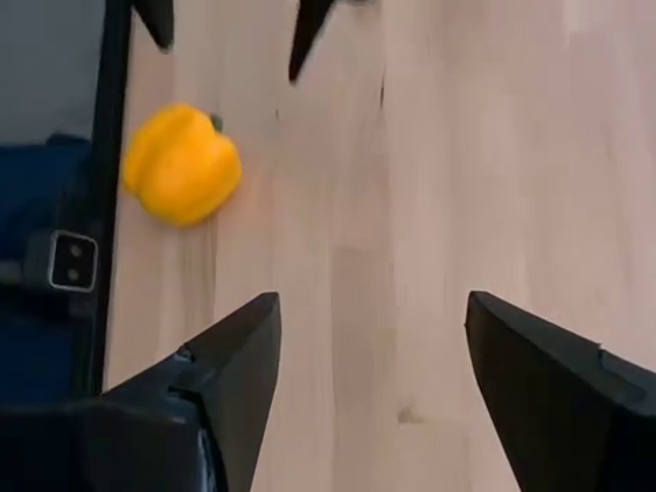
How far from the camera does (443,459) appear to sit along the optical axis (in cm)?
31.2

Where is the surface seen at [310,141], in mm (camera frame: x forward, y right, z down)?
(368, -14, -87)

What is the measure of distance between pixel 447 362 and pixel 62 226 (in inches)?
12.63

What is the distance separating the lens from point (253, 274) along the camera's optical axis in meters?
0.354

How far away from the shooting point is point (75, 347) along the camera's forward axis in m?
0.364

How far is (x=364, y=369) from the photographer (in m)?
0.328

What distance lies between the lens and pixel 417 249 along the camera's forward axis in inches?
13.29

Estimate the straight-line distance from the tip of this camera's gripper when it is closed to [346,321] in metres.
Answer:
0.230

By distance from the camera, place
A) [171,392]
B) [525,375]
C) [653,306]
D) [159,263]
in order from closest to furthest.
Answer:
[171,392] < [525,375] < [653,306] < [159,263]

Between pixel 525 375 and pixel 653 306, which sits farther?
pixel 653 306

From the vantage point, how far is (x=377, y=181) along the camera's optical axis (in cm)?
35.2

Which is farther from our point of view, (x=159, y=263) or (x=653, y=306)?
(x=159, y=263)

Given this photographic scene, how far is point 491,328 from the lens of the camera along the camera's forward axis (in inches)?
3.66

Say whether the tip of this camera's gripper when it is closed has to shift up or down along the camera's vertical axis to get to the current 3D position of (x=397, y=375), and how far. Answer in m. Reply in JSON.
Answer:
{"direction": "down", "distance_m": 0.076}

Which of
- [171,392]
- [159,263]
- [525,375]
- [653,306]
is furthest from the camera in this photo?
[159,263]

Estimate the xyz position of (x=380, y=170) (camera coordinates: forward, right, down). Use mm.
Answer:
(354, 42, -60)

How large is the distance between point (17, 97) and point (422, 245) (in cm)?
81.8

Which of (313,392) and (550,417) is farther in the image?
(313,392)

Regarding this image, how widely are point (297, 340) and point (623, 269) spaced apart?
0.241m

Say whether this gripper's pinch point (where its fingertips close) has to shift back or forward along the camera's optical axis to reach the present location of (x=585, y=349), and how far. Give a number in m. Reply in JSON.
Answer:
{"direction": "back", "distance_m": 0.034}

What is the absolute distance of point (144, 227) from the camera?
377mm

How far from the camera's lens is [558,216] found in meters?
0.326

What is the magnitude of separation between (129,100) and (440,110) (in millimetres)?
279

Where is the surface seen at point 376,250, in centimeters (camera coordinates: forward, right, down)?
(34.2, 3.7, 0.4)

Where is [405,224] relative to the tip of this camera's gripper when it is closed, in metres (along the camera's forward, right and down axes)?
(0.233, 0.049, -0.035)

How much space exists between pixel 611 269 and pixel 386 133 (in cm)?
19.4

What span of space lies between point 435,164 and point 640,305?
17.5cm
